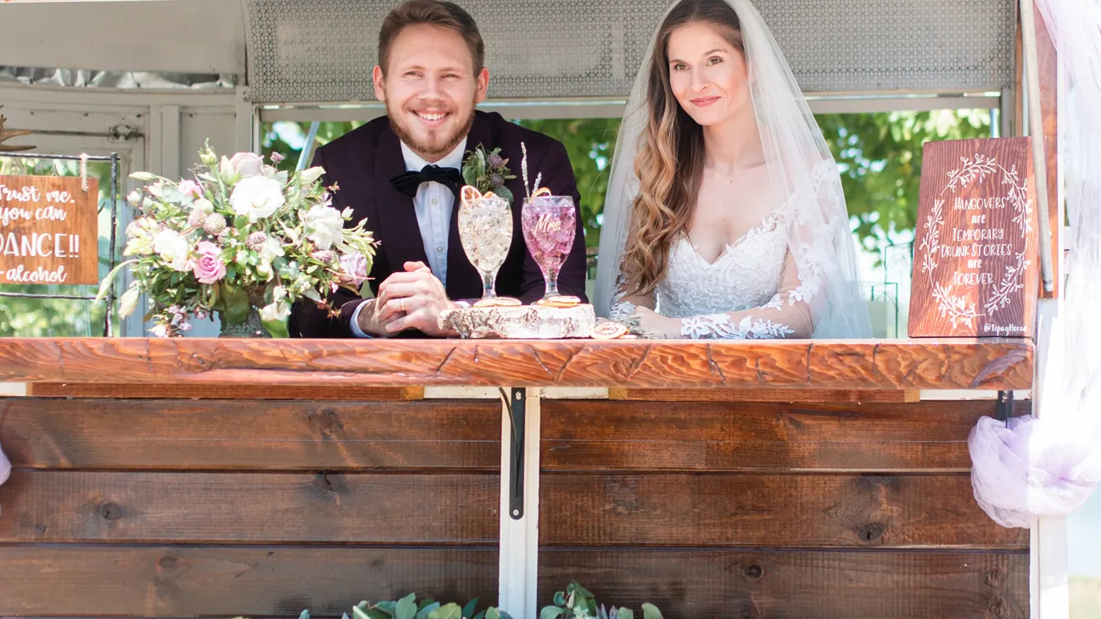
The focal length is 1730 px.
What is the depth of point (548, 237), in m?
3.176
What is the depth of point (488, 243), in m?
3.135
